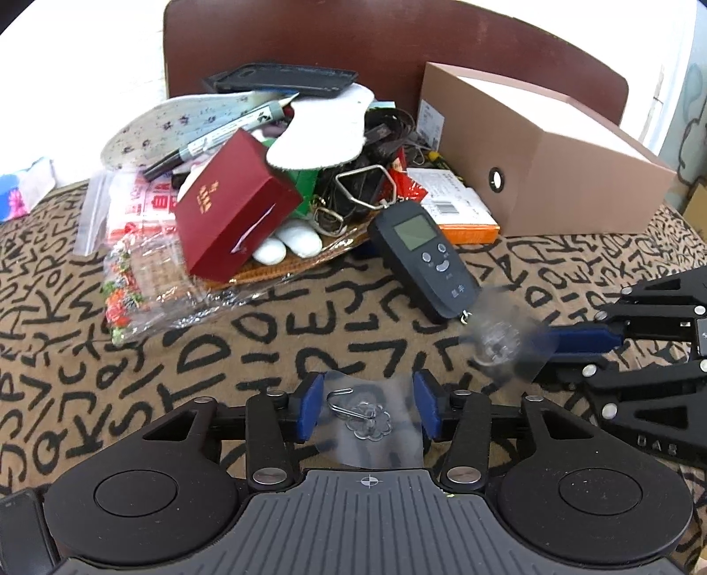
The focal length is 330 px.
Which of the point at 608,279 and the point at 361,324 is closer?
the point at 361,324

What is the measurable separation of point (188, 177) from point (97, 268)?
0.115 meters

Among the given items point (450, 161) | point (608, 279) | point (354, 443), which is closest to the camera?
point (354, 443)

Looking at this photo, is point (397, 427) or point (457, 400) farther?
point (397, 427)

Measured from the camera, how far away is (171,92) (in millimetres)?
326

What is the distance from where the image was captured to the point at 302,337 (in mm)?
199

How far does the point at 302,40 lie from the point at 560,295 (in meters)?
0.428

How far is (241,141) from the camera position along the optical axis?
7.28 inches

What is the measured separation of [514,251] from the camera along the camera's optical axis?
0.287 meters

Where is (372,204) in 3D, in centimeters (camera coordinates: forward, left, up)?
(23.6, -0.4, 7.1)

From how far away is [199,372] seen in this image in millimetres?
174

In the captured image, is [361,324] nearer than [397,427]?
No

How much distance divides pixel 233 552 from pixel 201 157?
288 mm

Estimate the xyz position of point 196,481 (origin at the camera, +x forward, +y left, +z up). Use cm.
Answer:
(5.4, 3.5, -3.7)

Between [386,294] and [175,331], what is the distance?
0.474ft

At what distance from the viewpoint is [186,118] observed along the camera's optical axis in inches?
9.19

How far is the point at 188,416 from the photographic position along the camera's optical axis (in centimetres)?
8.4

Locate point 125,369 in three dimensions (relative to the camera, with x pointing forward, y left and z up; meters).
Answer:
(0.165, 0.153, -0.043)

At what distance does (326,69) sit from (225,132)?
132 millimetres

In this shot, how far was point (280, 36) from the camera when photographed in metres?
0.316

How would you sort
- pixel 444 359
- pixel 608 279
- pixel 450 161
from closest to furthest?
pixel 444 359
pixel 608 279
pixel 450 161

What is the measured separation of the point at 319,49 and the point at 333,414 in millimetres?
436

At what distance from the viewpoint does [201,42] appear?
0.290m
